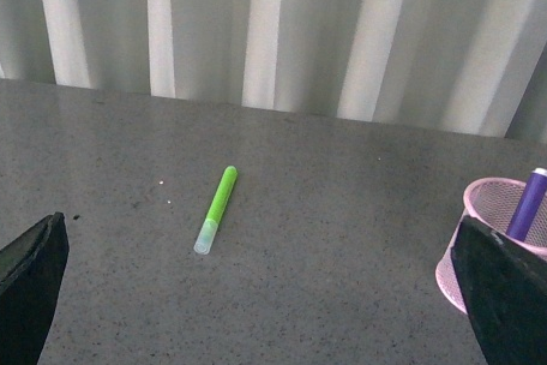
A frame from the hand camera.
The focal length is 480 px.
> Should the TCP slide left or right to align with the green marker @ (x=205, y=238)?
I'm going with left.
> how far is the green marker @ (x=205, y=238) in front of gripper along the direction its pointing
Looks like 11.1 in.
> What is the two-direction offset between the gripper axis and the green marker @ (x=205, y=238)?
Move 0.6 in to the left and 10.1 in down.
